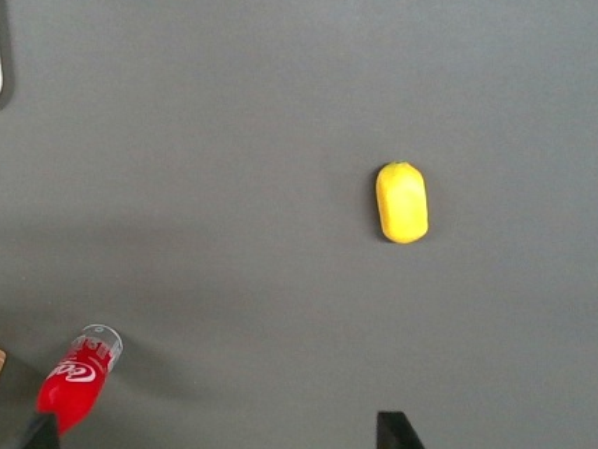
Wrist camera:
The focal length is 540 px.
**Question:** length the yellow fruit near x=398, y=183 please
**Answer:** 78 mm

**Question:** Give the depth of the yellow fruit near x=398, y=183 relative to the camera.
**Answer:** 513 mm

**Question:** How wide should I open the fingers to get around the yellow fruit near x=398, y=183?
**Answer:** 43 mm

